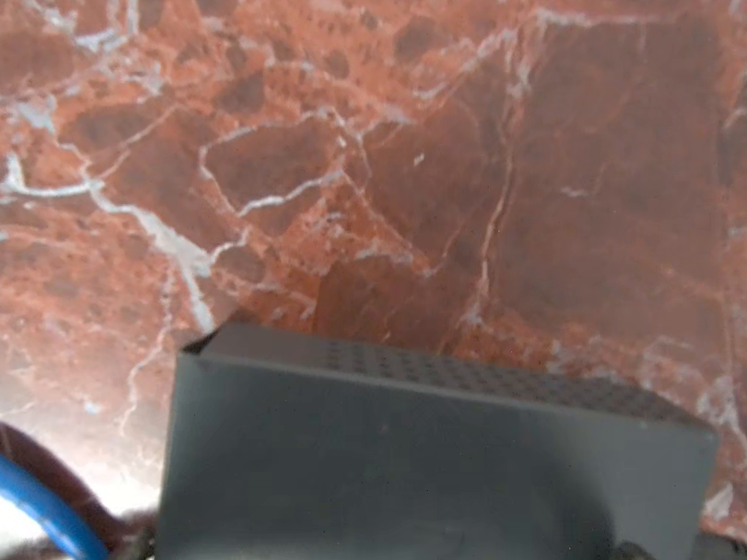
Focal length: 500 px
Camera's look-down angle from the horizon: 80 deg
